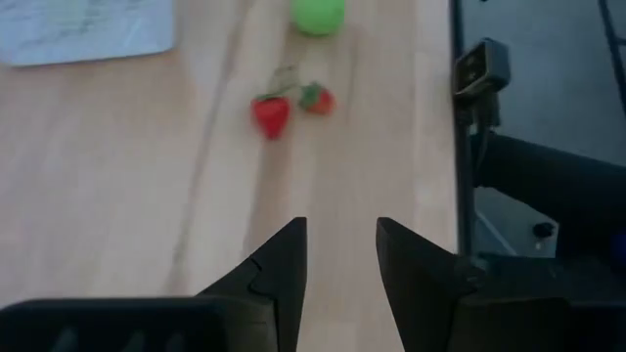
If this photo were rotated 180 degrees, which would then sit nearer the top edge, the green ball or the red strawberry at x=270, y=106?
the red strawberry
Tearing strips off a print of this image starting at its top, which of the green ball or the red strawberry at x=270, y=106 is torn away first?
the green ball
